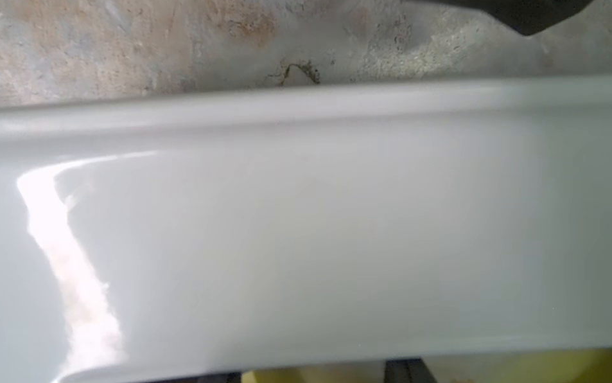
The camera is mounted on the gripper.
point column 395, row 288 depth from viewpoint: 95 mm
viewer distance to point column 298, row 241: 92 mm
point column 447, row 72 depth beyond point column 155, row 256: 63 mm
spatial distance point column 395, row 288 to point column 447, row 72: 89 mm
